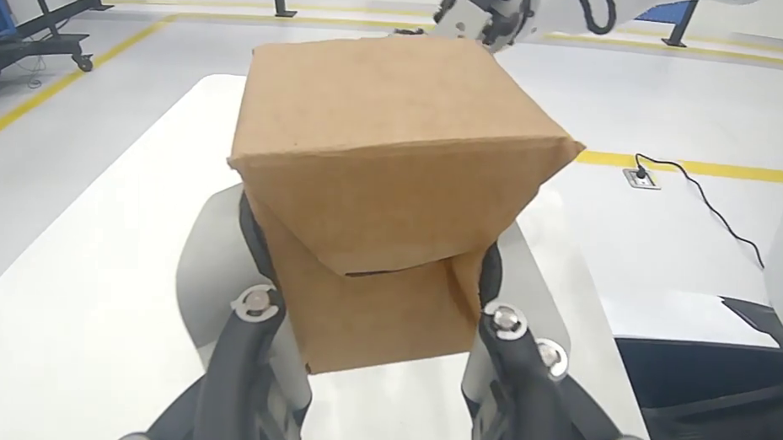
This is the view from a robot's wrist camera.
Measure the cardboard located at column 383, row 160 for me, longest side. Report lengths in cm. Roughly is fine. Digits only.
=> 10
